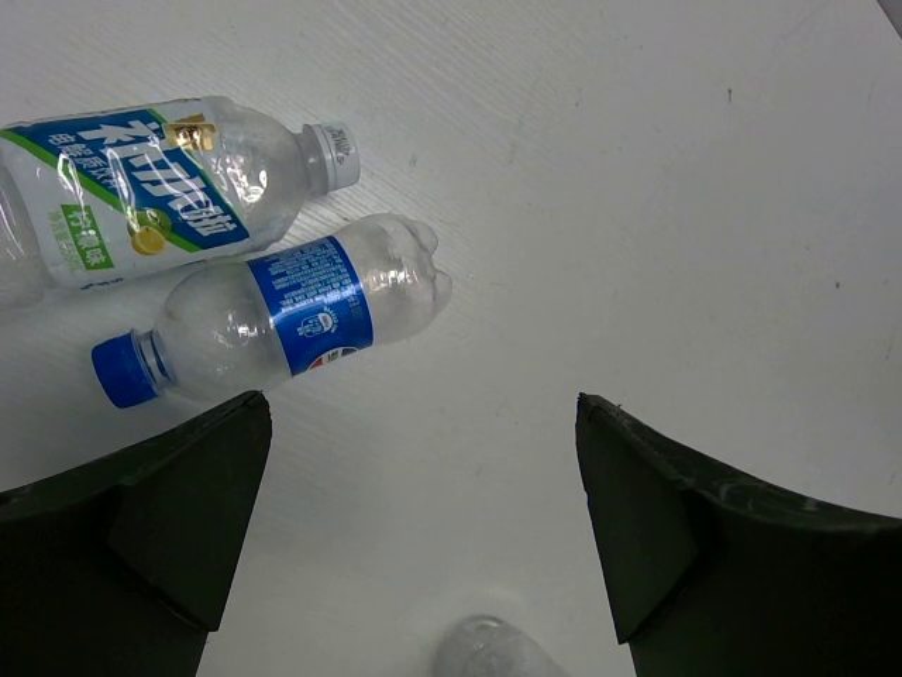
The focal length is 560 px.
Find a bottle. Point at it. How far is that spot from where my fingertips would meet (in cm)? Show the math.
Where the fingertips would meet: at (420, 406), depth: about 14.9 cm
Bottle: at (114, 196), depth: about 19.7 cm
Ahead = object depth - fingertip depth = 19.7 - 14.9 = 4.8 cm
Right of the fingertips: about -11.2 cm
Down from the fingertips: about -7.0 cm
Straight-line distance = sqrt(ahead^2 + right^2 + down^2) = sqrt(4.8^2 + (-11.2)^2 + (-7.0)^2) = 14.1 cm
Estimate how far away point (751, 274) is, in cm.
43.3
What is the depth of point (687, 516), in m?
0.083
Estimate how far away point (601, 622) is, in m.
0.407
